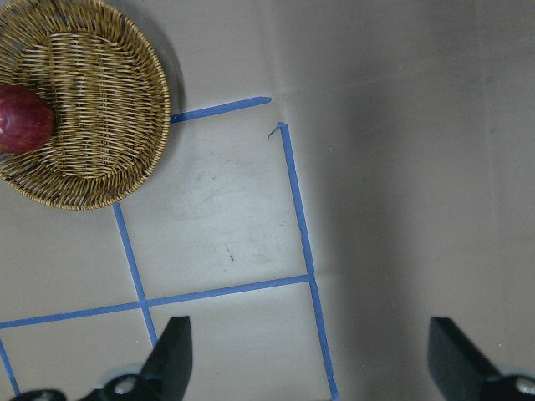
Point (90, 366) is 0.0 centimeters above the table.
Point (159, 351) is 38.2 centimeters above the table.
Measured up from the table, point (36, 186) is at 2.6 centimeters.
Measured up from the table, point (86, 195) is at 2.3 centimeters.
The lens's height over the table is 48.4 centimeters.
